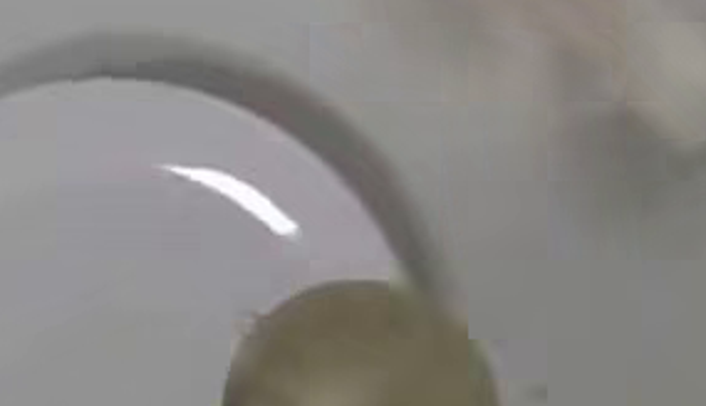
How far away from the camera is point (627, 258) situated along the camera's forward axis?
45.4cm

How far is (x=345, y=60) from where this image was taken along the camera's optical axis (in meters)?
0.42

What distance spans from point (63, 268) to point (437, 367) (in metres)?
0.25

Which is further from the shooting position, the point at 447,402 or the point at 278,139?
the point at 278,139

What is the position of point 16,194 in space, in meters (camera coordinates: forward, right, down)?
(0.396, -0.168, -0.004)

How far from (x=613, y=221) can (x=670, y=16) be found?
229 mm

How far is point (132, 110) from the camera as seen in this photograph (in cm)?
39.0

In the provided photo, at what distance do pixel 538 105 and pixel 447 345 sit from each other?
0.772 ft

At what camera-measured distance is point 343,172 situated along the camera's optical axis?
1.403 ft

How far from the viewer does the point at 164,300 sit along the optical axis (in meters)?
0.42

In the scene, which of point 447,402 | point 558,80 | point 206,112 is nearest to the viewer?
point 447,402

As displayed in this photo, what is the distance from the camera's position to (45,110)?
1.257 ft

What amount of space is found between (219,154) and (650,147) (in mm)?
233

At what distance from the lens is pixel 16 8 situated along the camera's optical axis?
397 millimetres

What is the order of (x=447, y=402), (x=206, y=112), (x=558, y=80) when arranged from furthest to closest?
(x=558, y=80) > (x=206, y=112) > (x=447, y=402)

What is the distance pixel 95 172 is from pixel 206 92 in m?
0.07

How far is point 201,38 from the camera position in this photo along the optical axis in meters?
0.41

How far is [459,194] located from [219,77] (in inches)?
5.51

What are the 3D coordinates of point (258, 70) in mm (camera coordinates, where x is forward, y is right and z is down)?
(417, -49, -67)

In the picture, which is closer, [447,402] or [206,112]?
[447,402]

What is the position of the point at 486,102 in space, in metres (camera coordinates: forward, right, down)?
(0.435, 0.070, -0.052)

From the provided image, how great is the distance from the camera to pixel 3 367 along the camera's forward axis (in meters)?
0.41
